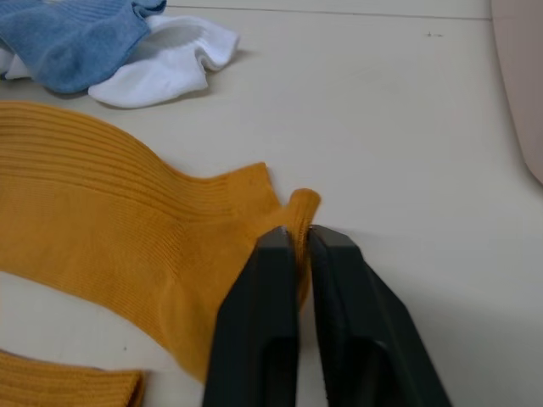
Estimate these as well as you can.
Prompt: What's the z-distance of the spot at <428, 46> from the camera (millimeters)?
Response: 202 millimeters.

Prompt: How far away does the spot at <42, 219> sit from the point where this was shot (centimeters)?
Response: 14.3 centimeters.

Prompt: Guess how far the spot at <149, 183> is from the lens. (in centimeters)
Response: 13.7 centimeters.

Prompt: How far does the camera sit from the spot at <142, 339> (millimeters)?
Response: 115 millimeters.

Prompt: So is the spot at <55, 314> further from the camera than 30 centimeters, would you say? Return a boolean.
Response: False

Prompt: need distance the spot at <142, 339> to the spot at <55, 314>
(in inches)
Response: 1.5 inches.

